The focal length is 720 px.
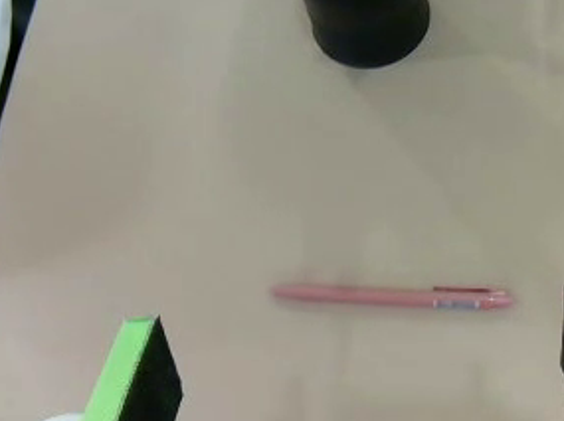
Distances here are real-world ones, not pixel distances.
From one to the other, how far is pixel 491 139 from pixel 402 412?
6.91 inches

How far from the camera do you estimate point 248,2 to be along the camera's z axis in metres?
0.506

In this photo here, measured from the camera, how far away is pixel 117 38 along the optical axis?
1.725ft

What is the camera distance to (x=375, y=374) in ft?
1.343

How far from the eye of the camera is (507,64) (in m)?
0.443

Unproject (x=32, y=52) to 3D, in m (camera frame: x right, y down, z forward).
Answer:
(-0.202, -0.122, 0.544)

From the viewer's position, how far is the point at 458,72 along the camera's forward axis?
0.451 metres

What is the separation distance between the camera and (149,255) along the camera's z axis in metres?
0.467

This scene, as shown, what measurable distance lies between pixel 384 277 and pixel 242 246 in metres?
0.092

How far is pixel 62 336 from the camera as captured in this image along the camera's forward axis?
465 mm

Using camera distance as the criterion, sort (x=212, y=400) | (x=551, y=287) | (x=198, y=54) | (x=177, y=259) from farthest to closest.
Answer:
(x=198, y=54), (x=177, y=259), (x=212, y=400), (x=551, y=287)

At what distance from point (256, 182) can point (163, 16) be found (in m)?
0.157

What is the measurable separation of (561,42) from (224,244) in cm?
25.6

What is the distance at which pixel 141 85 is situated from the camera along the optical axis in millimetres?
507

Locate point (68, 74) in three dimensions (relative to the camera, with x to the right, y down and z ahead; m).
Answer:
(-0.165, -0.101, 0.527)

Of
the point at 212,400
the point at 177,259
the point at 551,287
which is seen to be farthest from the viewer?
the point at 177,259

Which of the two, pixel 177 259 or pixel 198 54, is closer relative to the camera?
pixel 177 259

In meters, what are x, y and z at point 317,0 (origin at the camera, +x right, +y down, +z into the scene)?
(0.020, -0.123, 0.408)

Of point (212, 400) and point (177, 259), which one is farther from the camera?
point (177, 259)

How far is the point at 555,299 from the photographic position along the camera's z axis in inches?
15.54

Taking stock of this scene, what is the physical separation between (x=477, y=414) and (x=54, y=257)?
0.968ft

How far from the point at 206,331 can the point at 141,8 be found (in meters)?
0.251

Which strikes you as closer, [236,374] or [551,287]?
[551,287]
